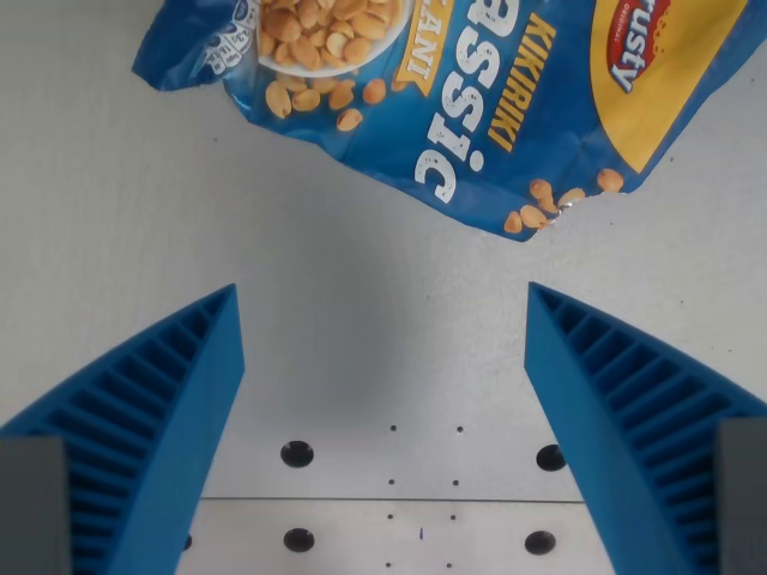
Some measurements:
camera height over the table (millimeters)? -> 322 millimetres
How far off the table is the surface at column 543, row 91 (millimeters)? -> 24 millimetres
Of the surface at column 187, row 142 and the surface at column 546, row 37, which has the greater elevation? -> the surface at column 546, row 37
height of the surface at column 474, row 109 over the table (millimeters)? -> 18 millimetres
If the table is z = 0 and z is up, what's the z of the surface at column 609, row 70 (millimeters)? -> 29 millimetres
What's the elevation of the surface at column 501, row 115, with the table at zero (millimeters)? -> 21 millimetres
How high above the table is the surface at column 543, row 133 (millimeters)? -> 28 millimetres
